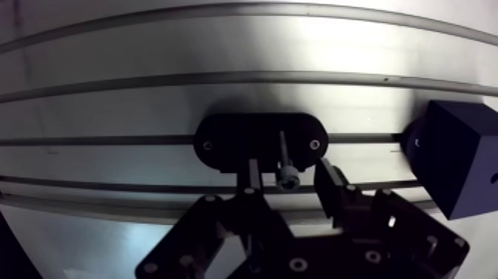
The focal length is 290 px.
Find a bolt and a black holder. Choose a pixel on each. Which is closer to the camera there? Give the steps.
Bolt: at (287, 174), depth ≈ 17.3 cm
Black holder: at (236, 141), depth ≈ 21.2 cm
Depths: 17.3 < 21.2
Answer: bolt
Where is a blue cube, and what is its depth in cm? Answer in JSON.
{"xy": [464, 159], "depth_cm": 15.6}
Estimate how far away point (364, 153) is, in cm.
22.7
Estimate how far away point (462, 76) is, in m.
0.187
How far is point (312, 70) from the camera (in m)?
0.197
